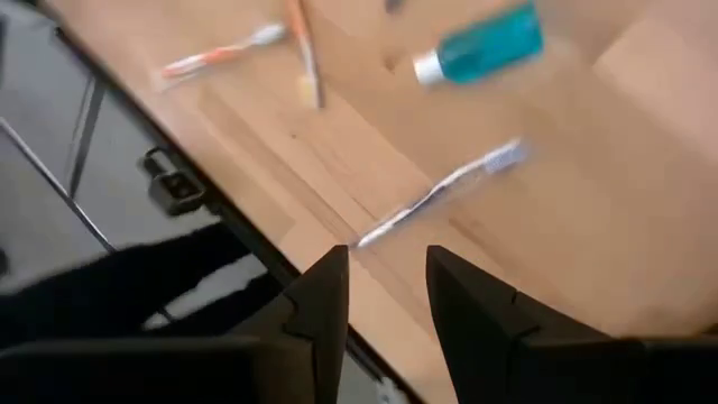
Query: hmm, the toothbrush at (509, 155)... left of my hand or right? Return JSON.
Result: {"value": "right"}
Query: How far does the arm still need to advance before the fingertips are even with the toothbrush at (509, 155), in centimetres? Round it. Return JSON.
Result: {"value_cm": 18}
